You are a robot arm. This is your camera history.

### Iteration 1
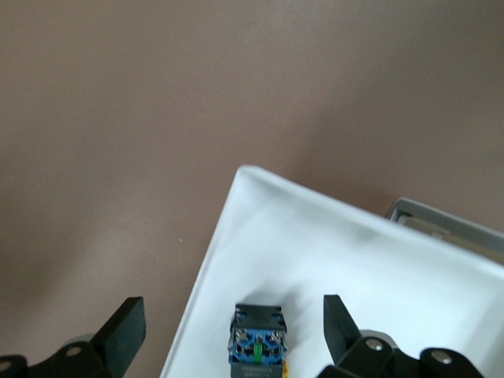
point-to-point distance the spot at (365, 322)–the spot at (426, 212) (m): 0.186
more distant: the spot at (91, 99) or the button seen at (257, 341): spot at (91, 99)
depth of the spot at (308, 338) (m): 0.222

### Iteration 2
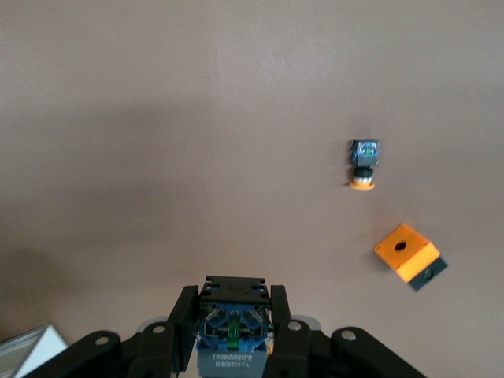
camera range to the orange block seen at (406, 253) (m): 0.505
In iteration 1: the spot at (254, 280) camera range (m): 0.213

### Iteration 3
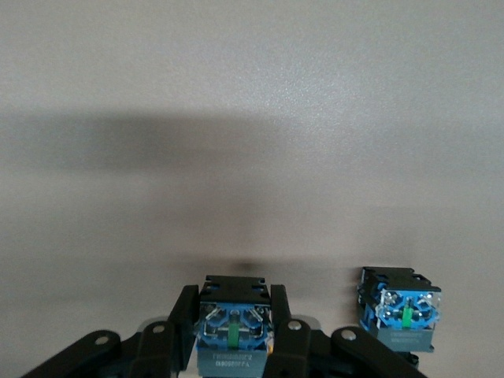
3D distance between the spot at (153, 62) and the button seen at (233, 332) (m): 0.139
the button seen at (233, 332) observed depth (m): 0.145
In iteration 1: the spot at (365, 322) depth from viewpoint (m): 0.219

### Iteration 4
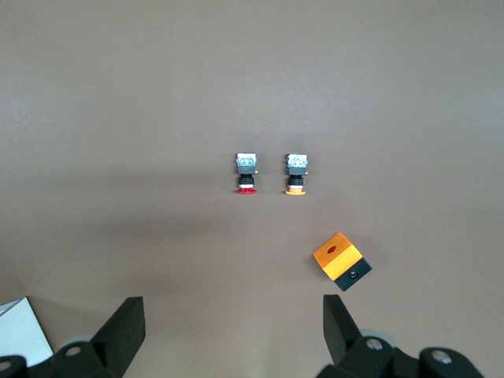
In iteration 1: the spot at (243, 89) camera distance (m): 0.327
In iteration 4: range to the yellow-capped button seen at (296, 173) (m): 0.569
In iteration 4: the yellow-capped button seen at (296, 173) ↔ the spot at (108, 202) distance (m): 0.366
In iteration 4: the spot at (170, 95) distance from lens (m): 0.560
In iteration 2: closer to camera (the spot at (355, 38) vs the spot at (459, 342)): spot at (355, 38)
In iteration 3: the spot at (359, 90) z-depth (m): 0.163
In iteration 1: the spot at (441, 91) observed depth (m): 0.332
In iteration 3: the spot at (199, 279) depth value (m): 0.182
